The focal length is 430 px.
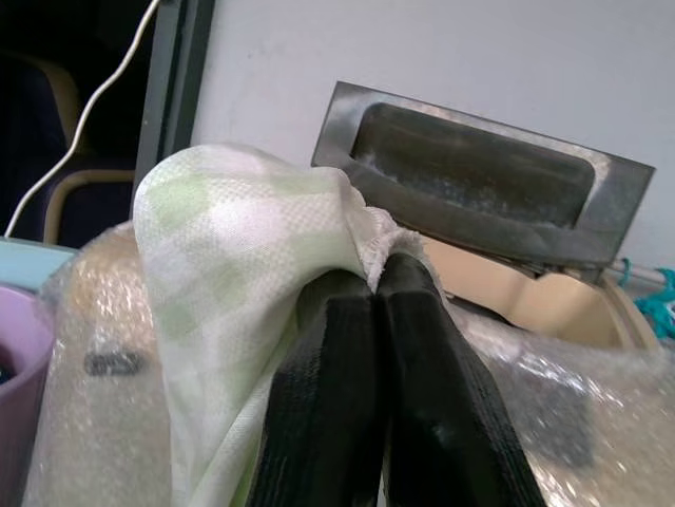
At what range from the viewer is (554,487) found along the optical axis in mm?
235

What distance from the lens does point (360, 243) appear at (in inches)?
3.32

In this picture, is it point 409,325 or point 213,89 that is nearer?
point 409,325

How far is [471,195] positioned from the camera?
59.8 cm

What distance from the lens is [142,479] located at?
0.317m

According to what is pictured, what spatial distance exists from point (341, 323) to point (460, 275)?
57.1cm

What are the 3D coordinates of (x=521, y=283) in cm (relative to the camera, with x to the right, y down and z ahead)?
(24.5, 4.7, 57.0)

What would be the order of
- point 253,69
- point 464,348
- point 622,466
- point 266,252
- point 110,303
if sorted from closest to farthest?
point 464,348 < point 266,252 < point 622,466 < point 110,303 < point 253,69

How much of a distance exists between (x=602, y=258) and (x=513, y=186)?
14.3 cm

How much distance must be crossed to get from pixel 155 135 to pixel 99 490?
717 millimetres

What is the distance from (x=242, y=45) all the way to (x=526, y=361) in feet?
2.693

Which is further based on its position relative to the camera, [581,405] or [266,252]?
[581,405]

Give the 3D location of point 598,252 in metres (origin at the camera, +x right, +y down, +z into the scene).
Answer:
(0.329, 0.006, 0.539)

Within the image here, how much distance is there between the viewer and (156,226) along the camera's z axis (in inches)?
4.06

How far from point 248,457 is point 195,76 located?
93.5 centimetres

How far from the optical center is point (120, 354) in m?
0.332

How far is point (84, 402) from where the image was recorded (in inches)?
13.61

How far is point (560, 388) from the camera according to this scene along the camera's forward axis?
26.7 cm

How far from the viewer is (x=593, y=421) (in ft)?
0.830

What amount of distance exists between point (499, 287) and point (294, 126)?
50.2cm

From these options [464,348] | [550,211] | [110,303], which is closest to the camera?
[464,348]

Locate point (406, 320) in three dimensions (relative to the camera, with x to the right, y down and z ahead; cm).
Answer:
(1.1, 1.1, 6.8)

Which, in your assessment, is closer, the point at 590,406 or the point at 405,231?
the point at 405,231
